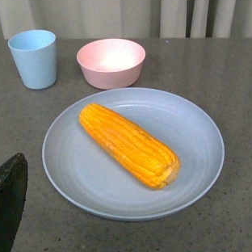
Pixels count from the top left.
Edge to edge, the cup located at [33, 58] spans seven centimetres.
The estimate for the length of the cup located at [33, 58] is ten centimetres.
From the viewpoint of this photo, the plate located at [76, 165] is thirty-nine centimetres away.
The cup located at [33, 58] sits fifty centimetres from the camera.
Measured from the camera, the bowl located at [110, 62] is sixty-one centimetres away.
